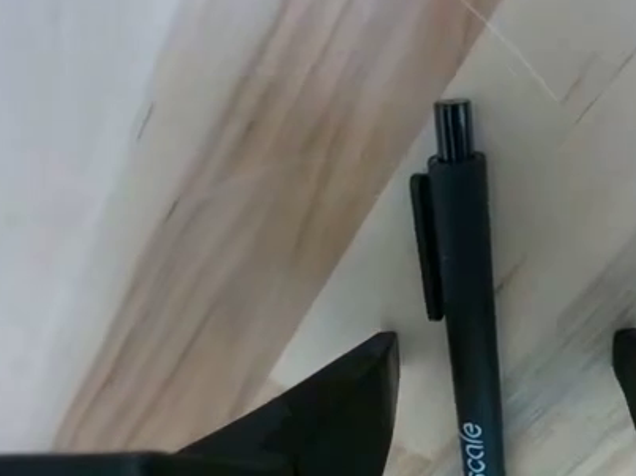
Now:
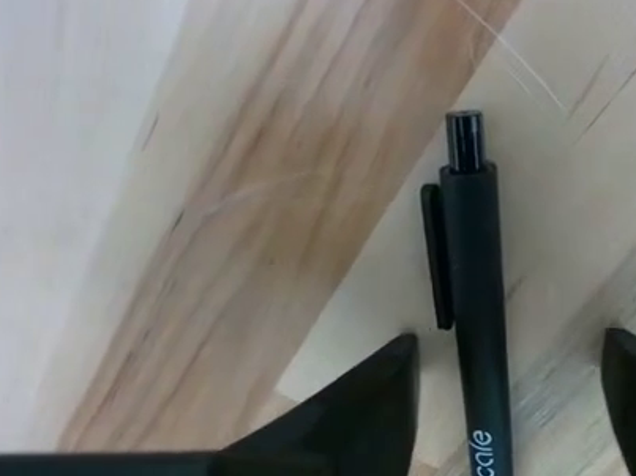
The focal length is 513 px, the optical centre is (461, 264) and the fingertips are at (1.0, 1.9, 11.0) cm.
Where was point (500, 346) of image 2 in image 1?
[491, 339]
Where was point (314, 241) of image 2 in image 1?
[307, 228]
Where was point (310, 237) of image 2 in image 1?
[303, 223]
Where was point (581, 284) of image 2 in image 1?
[577, 276]
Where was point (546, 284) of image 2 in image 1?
[539, 276]
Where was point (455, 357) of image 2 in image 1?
[446, 347]
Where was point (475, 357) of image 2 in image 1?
[466, 348]
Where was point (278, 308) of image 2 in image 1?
[272, 294]
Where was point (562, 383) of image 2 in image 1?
[556, 376]
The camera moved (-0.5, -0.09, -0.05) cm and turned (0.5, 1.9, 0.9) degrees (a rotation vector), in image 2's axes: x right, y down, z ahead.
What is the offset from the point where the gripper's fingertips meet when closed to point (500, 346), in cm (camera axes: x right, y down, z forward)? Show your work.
Same point in image 1: (491, 339)
Lens distortion: small
With the camera's turn undone = (491, 339) rotated by (-0.5, -1.9, -0.9) degrees = (475, 343)
Shift in x = 475 − 500 = -25 px
Pixels from centre = 475 − 461 = 14 px
Depth = (focal length × move right − pixels from centre × move ahead) / shift = (513 × (-0.5) − 14 × (-0.05)) / (-25) = (-256.5 − (-0.7)) / (-25) = -255.8 / (-25) = 10.2 cm
Right of the camera = (x − centre x) × depth / focal length = (500 − 461) × 10.2 / 513 = 0.8 cm
Down from the camera = (y − centre y) × depth / focal length = (346 − 264) × 10.2 / 513 = 1.6 cm
From the fingertips = (right, down, depth) − fingertips = (0.8, 1.6, 10.2) − (1.0, 1.9, 11.0) = (-0.2, -0.3, -0.8) cm
Between the fingers? yes
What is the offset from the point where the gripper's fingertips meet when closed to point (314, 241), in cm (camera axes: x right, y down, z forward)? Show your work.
Same point in image 1: (307, 228)
Lens distortion: small
With the camera's turn undone = (307, 228) rotated by (-0.5, -1.9, -0.9) degrees = (288, 235)
Shift in x = 288 − 314 = -26 px
Pixels from centre = 288 − 461 = -173 px
Depth = (focal length × move right − pixels from centre × move ahead) / shift = (513 × (-0.5) − (-173) × (-0.05)) / (-26) = (-256.5 − 8.65) / (-26) = -265.15 / (-26) = 10.2 cm
Right of the camera = (x − centre x) × depth / focal length = (314 − 461) × 10.2 / 513 = -2.9 cm
Down from the camera = (y − centre y) × depth / focal length = (241 − 264) × 10.2 / 513 = -0.5 cm
From the fingertips = (right, down, depth) − fingertips = (-2.9, -0.5, 10.2) − (1.0, 1.9, 11.0) = (-3.9, -2.4, -0.8) cm
Between the fingers? no
